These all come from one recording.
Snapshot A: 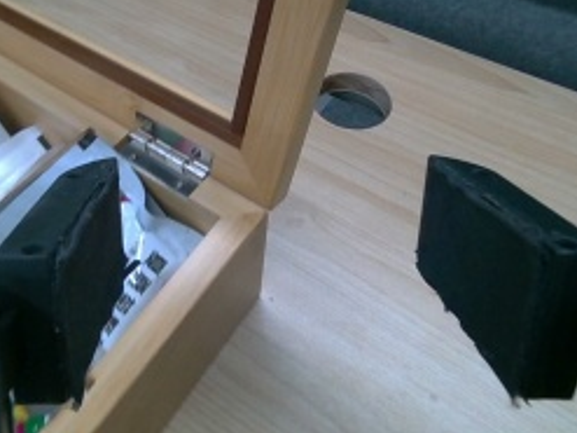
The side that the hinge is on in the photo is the left.
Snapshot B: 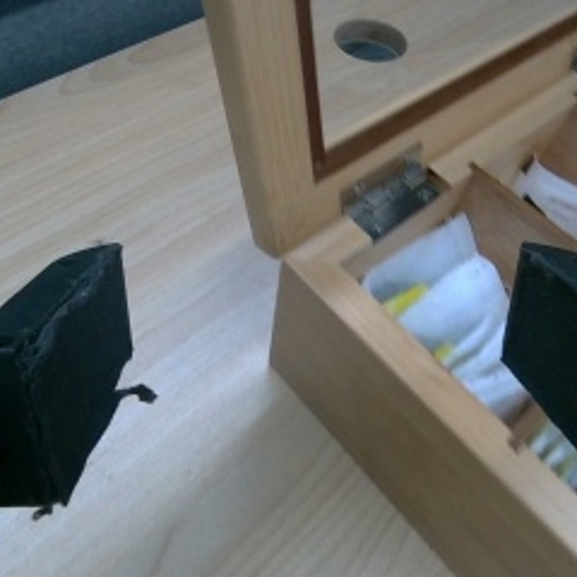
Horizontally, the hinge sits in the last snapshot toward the right.
